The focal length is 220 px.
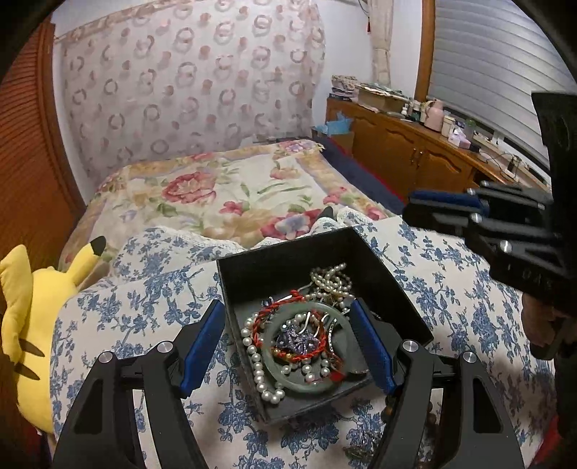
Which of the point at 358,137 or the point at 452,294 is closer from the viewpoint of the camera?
the point at 452,294

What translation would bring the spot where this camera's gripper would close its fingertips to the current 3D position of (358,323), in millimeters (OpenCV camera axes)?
(35, 4, -30)

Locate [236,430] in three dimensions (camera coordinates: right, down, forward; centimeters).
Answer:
(-3.9, 14.2, 12.3)

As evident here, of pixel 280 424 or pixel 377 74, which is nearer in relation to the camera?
pixel 280 424

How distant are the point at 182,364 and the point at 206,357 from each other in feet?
0.055

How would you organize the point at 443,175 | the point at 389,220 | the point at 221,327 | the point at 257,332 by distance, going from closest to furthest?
the point at 221,327 < the point at 257,332 < the point at 389,220 < the point at 443,175

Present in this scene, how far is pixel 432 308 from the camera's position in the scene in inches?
7.98

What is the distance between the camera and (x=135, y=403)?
0.122m

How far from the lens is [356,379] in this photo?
154 millimetres

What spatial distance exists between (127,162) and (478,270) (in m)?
2.208

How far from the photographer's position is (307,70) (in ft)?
4.986

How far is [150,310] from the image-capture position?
7.55 inches

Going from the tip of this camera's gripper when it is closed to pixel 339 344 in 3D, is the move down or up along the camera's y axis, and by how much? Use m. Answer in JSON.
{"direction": "down", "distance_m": 0.046}

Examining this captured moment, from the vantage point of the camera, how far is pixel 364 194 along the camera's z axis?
88.6cm

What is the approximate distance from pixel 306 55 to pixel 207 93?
91.9cm

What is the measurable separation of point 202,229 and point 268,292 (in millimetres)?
540

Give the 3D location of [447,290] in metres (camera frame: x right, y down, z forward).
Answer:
(0.197, 0.056, 0.219)

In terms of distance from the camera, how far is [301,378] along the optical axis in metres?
0.155

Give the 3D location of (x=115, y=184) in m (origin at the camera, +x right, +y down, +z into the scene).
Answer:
(-0.874, -0.307, 0.842)

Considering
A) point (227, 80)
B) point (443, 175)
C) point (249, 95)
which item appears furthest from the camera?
point (249, 95)

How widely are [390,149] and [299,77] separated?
1.035m

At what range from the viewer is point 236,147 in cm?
184.0

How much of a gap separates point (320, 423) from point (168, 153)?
203.5cm

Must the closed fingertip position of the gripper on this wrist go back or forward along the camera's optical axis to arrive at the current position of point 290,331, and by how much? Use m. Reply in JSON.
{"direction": "forward", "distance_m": 0.040}

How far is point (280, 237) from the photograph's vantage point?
655 millimetres

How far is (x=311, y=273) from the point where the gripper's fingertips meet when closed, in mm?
88

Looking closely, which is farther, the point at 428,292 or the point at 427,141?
the point at 427,141
